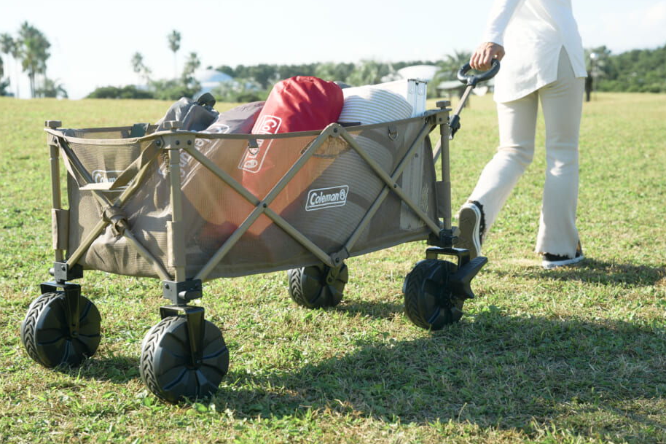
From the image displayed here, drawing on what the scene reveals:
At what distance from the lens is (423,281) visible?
364 centimetres

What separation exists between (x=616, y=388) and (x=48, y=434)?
2.37m

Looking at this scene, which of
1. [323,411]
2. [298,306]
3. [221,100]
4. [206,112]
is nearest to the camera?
[323,411]

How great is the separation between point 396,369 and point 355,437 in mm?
687

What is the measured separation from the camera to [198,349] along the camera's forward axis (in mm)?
2815

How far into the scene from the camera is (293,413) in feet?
9.06

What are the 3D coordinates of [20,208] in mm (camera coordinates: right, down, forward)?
(-3608, -159, 7849)

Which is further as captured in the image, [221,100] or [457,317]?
[221,100]

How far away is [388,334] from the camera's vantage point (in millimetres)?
3733

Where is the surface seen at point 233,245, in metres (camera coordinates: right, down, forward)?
(-0.43, 0.10, 2.93)

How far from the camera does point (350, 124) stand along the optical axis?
11.2 ft

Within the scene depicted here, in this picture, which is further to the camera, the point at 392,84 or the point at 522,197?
the point at 522,197

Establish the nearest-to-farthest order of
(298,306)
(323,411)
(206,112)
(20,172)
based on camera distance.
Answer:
(323,411)
(206,112)
(298,306)
(20,172)

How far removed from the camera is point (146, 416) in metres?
2.75

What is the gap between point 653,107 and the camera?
31.9 m

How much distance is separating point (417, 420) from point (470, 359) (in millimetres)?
704

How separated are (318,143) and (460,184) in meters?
6.55

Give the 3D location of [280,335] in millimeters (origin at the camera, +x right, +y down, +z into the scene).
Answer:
(-287, 627, 3747)

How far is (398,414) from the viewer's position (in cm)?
276

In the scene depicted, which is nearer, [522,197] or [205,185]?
[205,185]

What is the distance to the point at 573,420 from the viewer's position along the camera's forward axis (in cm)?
266

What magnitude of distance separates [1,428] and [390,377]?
5.41 ft

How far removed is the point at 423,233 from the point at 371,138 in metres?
0.75
